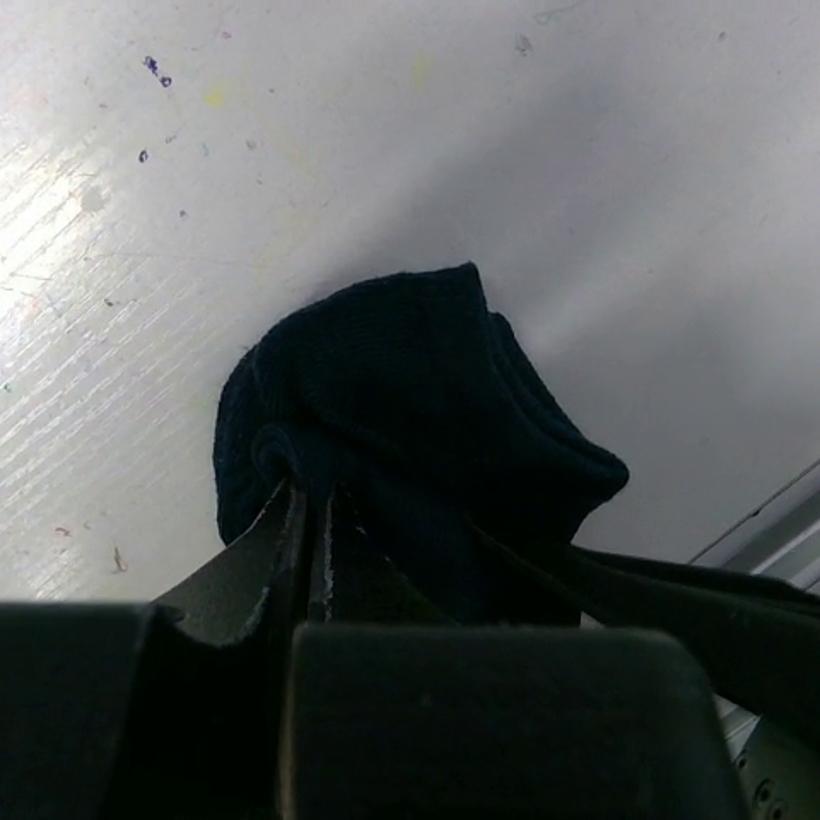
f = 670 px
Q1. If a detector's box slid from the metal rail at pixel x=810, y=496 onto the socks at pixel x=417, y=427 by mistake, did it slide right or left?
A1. left

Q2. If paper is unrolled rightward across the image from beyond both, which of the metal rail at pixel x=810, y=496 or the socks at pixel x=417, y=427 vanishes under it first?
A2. the socks

